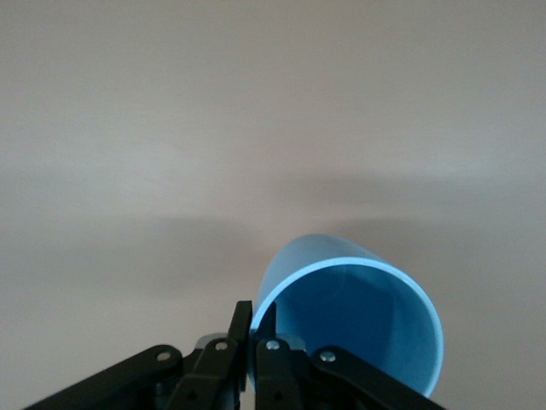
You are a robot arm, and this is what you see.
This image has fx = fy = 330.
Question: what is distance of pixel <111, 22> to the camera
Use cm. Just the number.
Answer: 29.4

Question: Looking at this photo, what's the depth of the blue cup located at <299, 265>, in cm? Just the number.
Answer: 13.9

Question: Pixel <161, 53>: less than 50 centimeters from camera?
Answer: Yes

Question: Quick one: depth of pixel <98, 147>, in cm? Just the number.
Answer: 30.2

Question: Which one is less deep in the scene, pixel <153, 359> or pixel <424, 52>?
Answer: pixel <153, 359>

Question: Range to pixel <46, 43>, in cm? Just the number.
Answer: 29.3

